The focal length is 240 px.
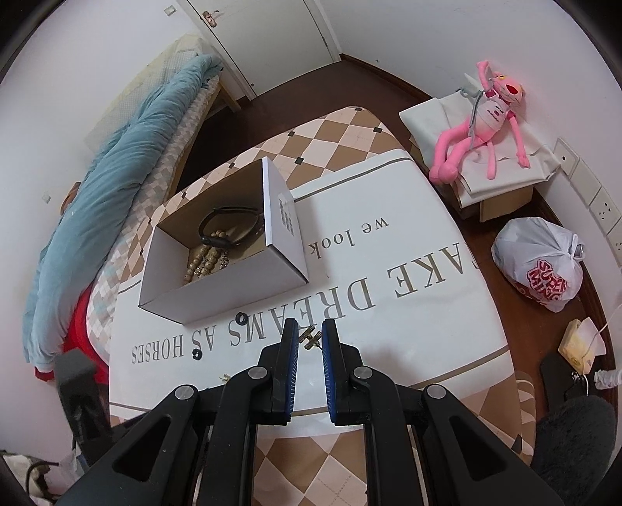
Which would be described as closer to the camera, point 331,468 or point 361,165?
point 331,468

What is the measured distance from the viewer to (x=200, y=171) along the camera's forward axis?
55.80 inches

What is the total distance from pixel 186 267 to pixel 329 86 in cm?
168.7

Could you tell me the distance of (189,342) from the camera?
253 millimetres

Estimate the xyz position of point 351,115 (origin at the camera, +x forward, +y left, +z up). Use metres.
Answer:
(0.327, -0.068, 0.241)

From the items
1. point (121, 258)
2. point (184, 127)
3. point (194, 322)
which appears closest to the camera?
point (194, 322)

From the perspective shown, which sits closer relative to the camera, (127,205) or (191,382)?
(191,382)

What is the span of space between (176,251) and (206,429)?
290 millimetres

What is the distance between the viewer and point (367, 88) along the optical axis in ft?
3.84

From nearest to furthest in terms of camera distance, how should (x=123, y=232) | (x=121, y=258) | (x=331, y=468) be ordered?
(x=331, y=468), (x=121, y=258), (x=123, y=232)

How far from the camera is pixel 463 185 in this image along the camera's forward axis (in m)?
0.46

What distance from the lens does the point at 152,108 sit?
652 mm

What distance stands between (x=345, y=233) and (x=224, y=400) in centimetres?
19.8

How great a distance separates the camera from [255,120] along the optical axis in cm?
147.8

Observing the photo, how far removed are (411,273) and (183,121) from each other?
111.4 cm

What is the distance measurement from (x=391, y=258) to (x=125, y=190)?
25.26 inches

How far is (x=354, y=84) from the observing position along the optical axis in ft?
4.12

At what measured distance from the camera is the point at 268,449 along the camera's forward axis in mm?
166

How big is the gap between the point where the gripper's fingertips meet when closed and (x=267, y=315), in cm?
10.8

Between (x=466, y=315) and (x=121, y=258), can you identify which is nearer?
(x=466, y=315)

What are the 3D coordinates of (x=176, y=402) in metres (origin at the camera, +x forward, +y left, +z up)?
(0.056, 0.041, -0.042)

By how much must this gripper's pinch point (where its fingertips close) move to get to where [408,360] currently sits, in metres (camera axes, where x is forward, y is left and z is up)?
(0.033, -0.075, -0.036)

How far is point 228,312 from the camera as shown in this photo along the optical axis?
248mm

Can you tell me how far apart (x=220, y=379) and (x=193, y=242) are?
19.2 cm

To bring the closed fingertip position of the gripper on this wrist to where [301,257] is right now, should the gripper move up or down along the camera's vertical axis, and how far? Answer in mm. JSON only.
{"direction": "up", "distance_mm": 44}

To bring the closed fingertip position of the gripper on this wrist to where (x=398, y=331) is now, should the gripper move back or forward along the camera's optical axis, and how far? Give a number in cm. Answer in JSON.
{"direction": "forward", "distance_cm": 4.6}

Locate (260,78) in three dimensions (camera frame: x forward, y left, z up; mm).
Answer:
(1619, 429, 1647)
